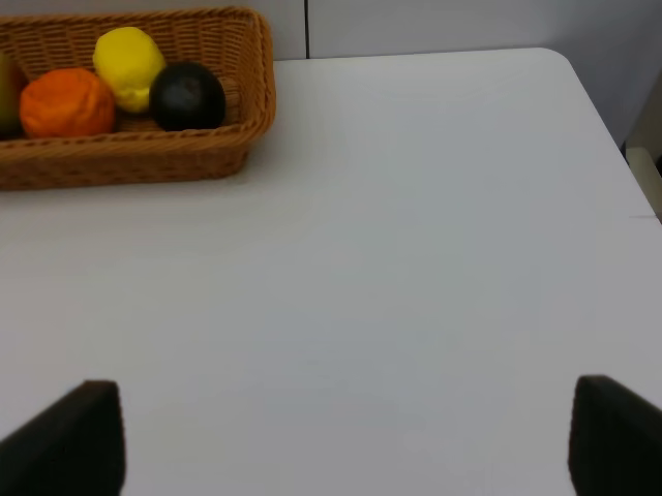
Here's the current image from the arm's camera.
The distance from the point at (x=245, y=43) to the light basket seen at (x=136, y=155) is 18.3 centimeters.
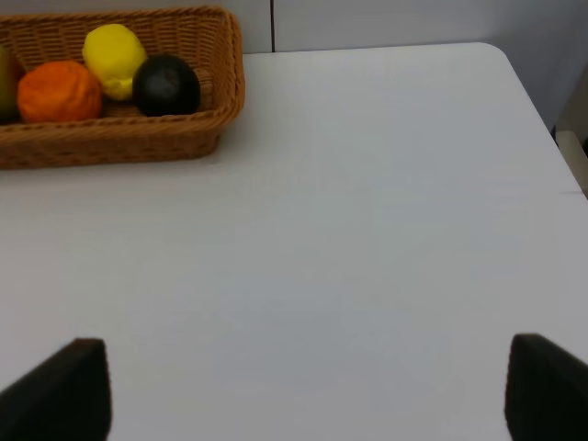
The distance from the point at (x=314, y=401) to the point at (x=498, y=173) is 28.3 centimeters.
